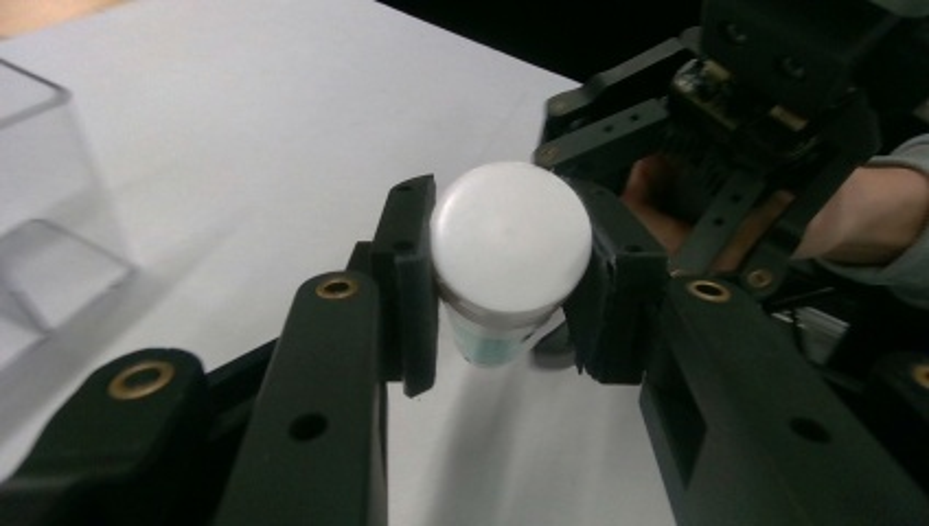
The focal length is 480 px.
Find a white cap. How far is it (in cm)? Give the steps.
Pixel: (511, 224)
Endpoints: (440, 277), (590, 239)
Apparent size = sqrt((590 - 440)^2 + (277 - 239)^2) = 155 px
True size: about 3.0 cm
Depth = focal length * true size / apparent size = 480 * 3.0 / 155 = 9.3 cm
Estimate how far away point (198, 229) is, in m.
0.23
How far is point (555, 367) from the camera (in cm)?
22.9
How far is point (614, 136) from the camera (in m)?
0.16
